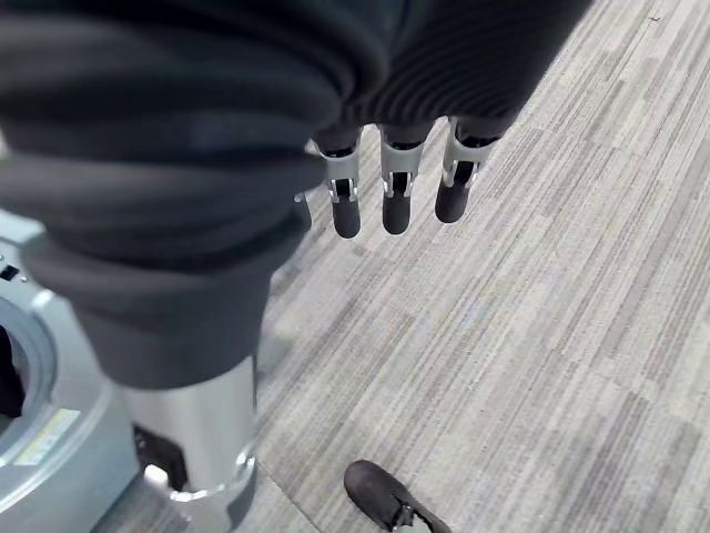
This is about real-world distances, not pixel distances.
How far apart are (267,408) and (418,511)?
30.4 cm

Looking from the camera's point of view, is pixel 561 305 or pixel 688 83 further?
pixel 688 83

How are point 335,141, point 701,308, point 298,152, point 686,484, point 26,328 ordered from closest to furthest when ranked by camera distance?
point 298,152 → point 335,141 → point 26,328 → point 686,484 → point 701,308

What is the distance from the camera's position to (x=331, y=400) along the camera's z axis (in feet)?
2.062

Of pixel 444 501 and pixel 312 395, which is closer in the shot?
pixel 444 501

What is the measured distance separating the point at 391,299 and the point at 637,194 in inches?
20.03

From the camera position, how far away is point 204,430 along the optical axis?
0.066m

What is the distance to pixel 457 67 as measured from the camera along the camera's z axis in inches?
3.02

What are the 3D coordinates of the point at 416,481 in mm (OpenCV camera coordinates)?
(120, 303, 539)

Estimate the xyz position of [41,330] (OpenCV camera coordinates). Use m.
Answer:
(-0.357, 0.056, 0.422)

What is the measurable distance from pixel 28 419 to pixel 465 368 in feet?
2.058

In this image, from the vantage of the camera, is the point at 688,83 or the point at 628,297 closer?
the point at 628,297

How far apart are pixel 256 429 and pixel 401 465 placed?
263mm

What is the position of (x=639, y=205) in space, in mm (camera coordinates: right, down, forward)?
(565, -145, 657)

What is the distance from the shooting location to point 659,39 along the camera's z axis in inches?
32.99

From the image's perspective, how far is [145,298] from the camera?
2.07 inches

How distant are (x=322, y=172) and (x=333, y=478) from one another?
604 mm

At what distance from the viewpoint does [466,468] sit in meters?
0.531

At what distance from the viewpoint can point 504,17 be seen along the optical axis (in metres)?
0.065

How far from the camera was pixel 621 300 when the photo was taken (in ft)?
1.931

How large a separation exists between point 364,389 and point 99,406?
395mm

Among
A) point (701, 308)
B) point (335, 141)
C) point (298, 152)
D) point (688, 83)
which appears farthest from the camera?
point (688, 83)

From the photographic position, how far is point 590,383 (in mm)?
544
